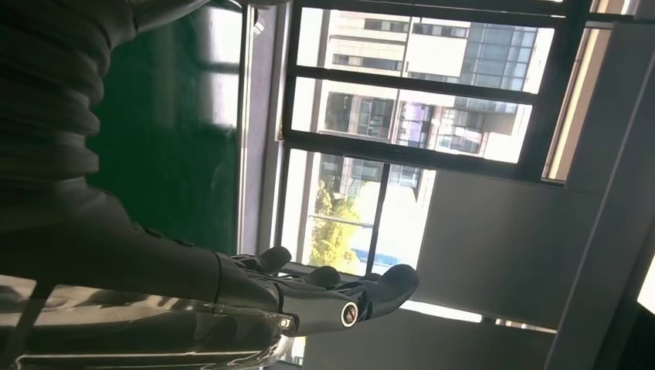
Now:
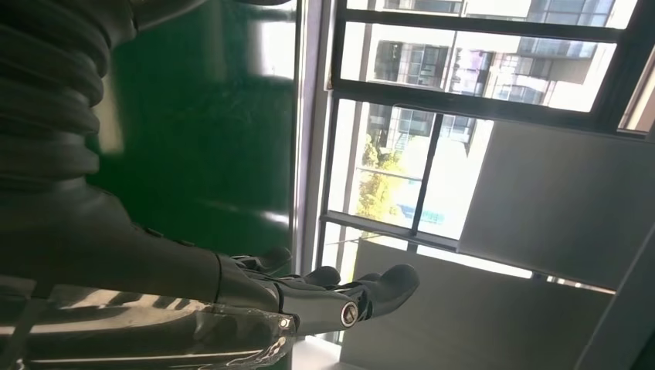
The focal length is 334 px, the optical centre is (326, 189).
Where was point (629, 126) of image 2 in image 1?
[551, 176]
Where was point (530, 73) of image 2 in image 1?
[466, 125]
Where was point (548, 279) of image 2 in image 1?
[497, 322]
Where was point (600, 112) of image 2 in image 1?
[526, 163]
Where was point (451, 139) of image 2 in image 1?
[400, 185]
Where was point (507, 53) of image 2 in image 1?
[446, 107]
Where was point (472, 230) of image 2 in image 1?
[423, 274]
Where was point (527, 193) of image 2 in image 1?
[471, 236]
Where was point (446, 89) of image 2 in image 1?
[394, 138]
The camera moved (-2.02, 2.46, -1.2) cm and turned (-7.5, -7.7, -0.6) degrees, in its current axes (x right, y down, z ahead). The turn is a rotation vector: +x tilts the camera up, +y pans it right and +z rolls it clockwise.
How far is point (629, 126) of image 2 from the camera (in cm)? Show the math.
In image 1: (551, 176)
Lens distortion: small
Corrected for the turn = (551, 176) rotated by (7.5, 7.7, 0.6) degrees = (628, 131)
Shift in y = 131 - 126 = 5 px, too small to triangulate
Depth ≈ 192.1 cm
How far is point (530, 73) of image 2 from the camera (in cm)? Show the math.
In image 1: (466, 125)
Lens distortion: small
Corrected for the turn = (466, 125) rotated by (7.5, 7.7, 0.6) degrees = (530, 74)
Shift in y = 74 - 73 = 1 px, too small to triangulate
Depth ≈ 210.5 cm
